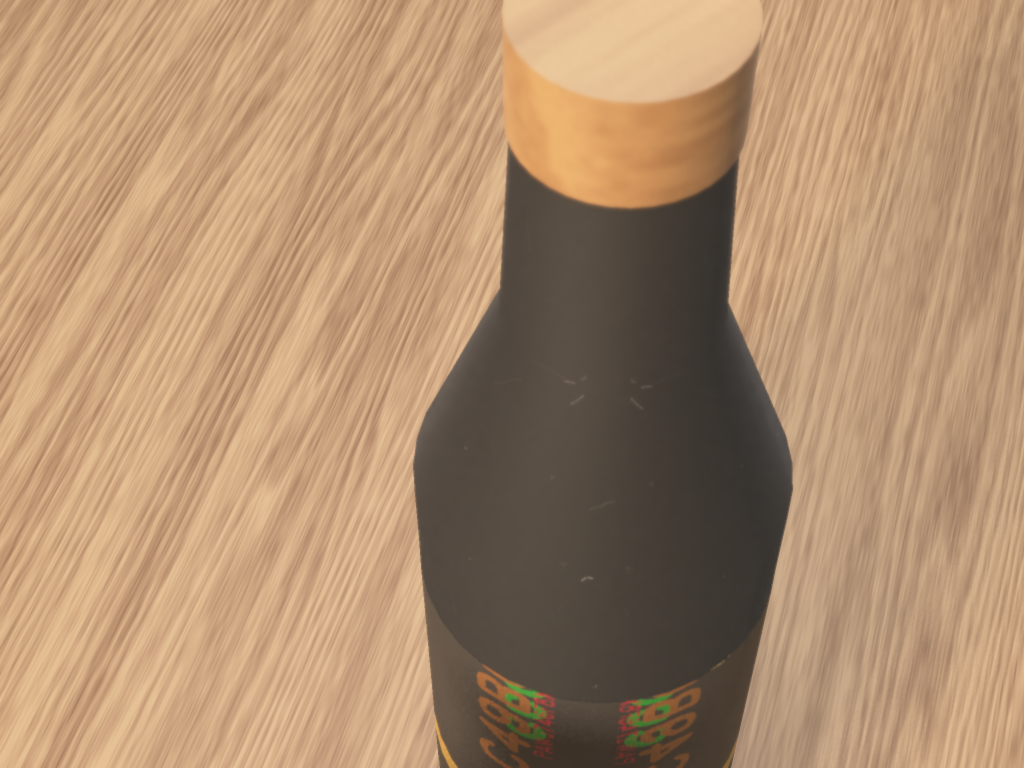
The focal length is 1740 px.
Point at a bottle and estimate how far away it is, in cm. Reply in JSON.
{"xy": [606, 411], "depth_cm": 23.5}
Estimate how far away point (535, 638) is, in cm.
26.3
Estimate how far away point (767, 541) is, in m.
0.263
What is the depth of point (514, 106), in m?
0.204
